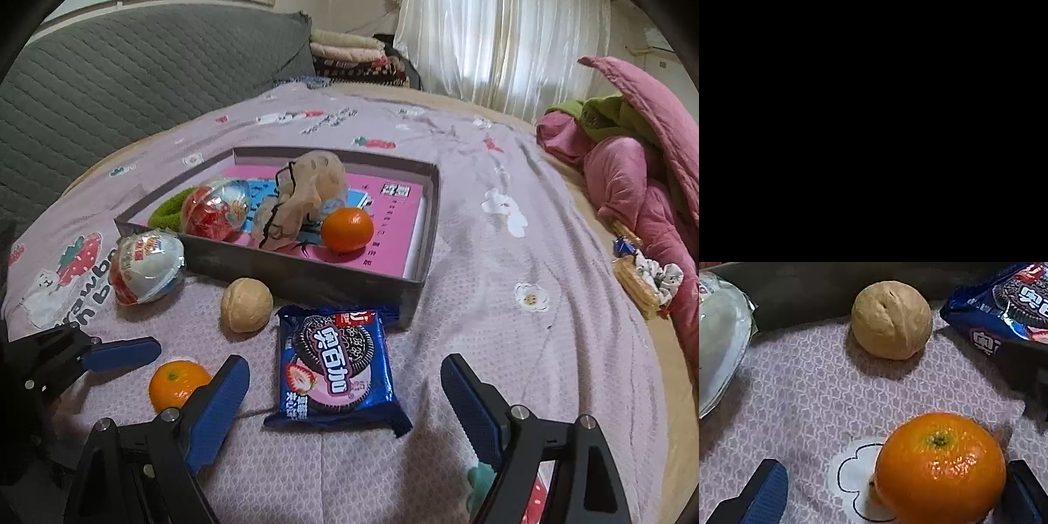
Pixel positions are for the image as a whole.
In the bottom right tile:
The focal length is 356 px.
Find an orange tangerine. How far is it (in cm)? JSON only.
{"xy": [941, 472], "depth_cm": 9.4}
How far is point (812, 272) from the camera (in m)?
0.140
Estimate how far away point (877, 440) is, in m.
0.124
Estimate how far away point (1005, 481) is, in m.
0.110
